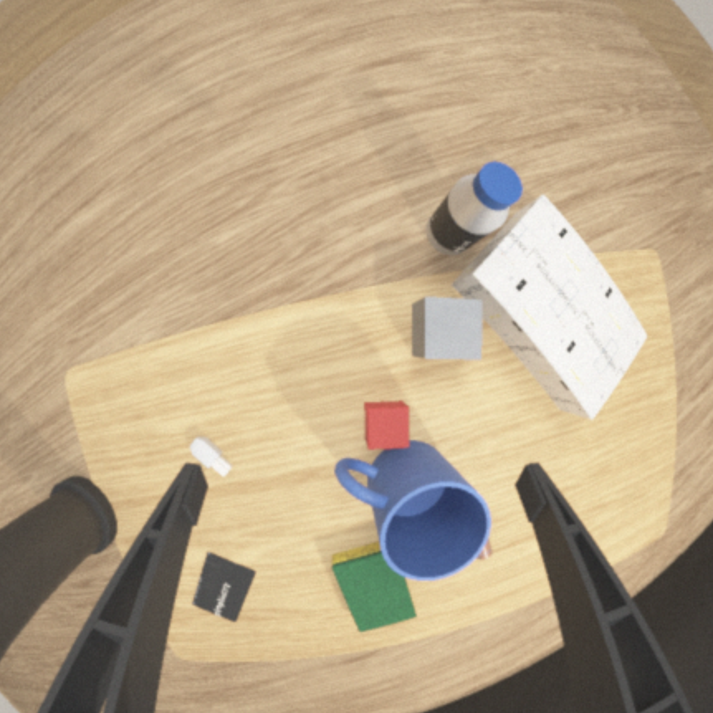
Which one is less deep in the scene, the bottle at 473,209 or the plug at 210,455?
Of the bottle at 473,209 and the plug at 210,455, the shallower in depth is the bottle.
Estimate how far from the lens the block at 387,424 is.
The block at 387,424 sits 278 mm from the camera.
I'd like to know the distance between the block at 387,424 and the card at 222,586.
Going straight from the block at 387,424 to the card at 222,586 covers 249 mm.
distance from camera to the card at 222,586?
Relative to the camera, the card at 222,586 sits at a depth of 306 mm.
